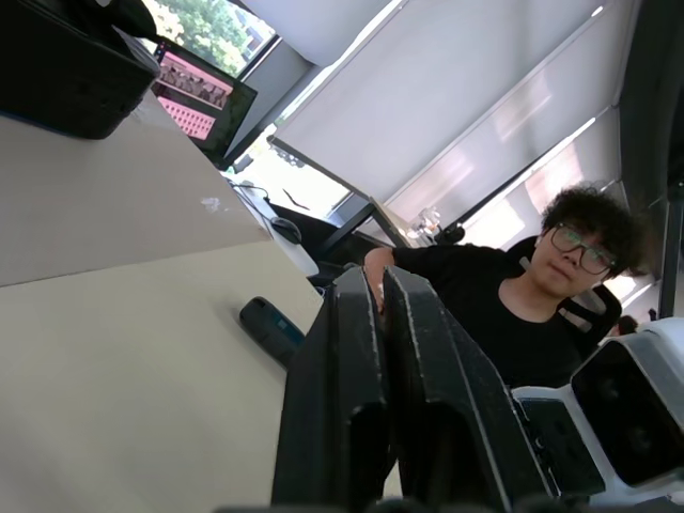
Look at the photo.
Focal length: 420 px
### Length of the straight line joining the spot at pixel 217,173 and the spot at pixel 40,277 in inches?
approx. 15.2in

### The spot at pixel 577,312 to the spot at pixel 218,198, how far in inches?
approx. 30.3in

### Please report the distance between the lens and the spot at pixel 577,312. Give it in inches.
approx. 35.1in

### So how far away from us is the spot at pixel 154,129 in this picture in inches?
approx. 22.0in

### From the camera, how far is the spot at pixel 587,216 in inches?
approx. 33.3in

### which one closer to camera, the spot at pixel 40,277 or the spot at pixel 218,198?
the spot at pixel 40,277

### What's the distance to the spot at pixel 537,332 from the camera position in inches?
approx. 35.1in

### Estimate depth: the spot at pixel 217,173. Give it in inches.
approx. 24.6in

